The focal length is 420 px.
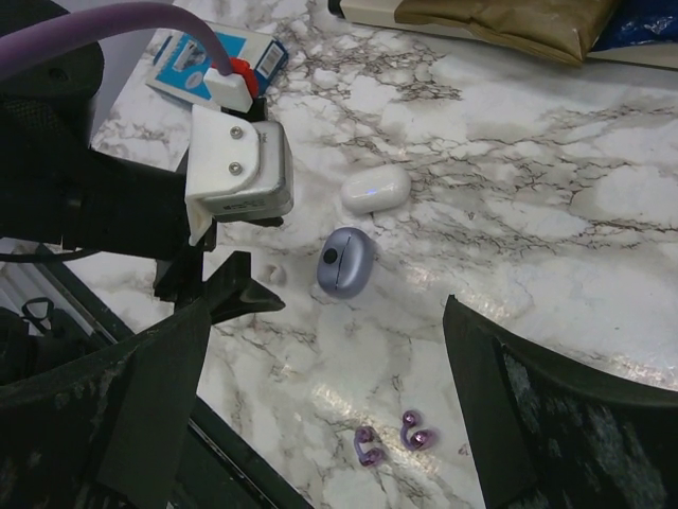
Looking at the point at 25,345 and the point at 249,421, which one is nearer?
the point at 249,421

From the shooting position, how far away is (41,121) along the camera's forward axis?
0.160 metres

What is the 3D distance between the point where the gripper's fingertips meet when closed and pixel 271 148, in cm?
8.4

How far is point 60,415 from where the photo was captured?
70mm

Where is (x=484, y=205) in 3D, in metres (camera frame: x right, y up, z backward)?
(0.119, 0.043, -0.347)

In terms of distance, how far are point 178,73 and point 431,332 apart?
0.474 meters

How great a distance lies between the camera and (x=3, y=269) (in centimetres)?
67.0

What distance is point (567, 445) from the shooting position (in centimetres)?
6.8

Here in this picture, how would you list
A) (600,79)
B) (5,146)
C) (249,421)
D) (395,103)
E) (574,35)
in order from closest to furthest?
1. (5,146)
2. (574,35)
3. (600,79)
4. (249,421)
5. (395,103)

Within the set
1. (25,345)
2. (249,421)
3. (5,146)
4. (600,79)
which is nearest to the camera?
(5,146)

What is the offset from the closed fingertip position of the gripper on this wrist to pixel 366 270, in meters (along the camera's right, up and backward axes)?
(0.027, 0.007, -0.213)

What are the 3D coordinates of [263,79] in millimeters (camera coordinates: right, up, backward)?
(-94, 213, -496)

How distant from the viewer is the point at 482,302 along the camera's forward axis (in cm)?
32.5

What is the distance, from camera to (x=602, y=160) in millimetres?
316

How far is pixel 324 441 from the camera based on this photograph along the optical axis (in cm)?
35.0

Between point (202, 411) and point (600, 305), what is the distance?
36.7 centimetres

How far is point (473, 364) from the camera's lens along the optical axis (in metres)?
0.116

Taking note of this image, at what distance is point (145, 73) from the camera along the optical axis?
64.6cm

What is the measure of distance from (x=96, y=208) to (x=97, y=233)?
15 millimetres

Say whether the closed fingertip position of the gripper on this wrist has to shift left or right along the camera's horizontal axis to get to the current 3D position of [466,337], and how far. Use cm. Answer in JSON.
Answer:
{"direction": "right", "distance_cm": 4.3}

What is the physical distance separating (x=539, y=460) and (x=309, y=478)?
31.3 cm

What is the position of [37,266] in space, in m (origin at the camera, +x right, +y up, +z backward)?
(-0.465, -0.015, -0.628)

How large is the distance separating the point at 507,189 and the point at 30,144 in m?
0.317

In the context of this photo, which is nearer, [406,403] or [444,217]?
[406,403]

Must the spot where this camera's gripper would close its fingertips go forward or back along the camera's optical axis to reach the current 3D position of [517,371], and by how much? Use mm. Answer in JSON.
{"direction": "back", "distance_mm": 62}

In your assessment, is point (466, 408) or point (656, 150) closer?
point (466, 408)

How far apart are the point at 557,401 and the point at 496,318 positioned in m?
0.261
